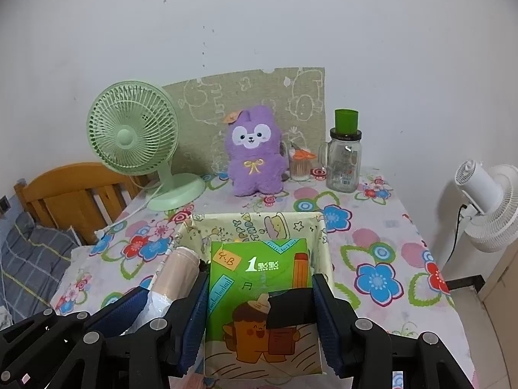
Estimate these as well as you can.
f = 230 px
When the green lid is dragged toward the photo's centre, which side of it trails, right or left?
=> Right.
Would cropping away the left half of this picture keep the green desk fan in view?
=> No.
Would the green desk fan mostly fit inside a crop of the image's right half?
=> No.
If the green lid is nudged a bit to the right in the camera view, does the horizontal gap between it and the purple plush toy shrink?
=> No.
